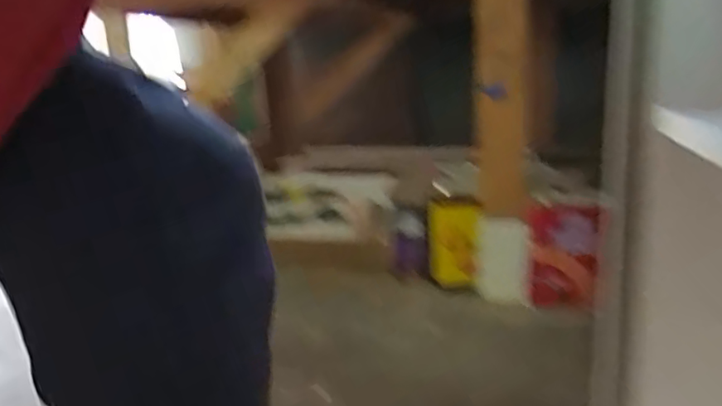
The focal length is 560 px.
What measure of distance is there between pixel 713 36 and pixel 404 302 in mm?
1033

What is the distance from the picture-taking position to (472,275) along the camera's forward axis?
1273 millimetres

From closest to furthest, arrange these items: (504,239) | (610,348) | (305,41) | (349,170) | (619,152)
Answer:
1. (619,152)
2. (610,348)
3. (504,239)
4. (349,170)
5. (305,41)

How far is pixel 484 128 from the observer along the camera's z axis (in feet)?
4.292

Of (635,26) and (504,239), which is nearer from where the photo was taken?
(635,26)

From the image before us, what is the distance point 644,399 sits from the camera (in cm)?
51.2

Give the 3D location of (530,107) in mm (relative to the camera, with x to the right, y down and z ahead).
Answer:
(367, -208, 1216)

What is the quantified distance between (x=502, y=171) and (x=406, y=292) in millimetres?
368

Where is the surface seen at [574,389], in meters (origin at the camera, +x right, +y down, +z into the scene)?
(0.333, 0.291, 0.879)

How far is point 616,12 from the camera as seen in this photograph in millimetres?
457

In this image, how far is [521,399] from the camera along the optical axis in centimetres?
93.4

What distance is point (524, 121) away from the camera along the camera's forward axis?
4.004ft

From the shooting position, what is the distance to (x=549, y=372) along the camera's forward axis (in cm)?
93.7

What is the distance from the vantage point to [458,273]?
1298mm

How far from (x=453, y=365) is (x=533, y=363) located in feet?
0.542

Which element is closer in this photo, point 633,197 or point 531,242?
point 633,197

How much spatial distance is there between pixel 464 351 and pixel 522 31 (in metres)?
0.690

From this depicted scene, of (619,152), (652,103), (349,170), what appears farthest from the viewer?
(349,170)

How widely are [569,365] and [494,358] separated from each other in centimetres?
16.5

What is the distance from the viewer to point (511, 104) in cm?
122.8

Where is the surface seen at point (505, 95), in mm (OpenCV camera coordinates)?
(315, -234, 1223)

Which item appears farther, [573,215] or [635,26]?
[573,215]

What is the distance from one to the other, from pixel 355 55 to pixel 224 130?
74.44 inches
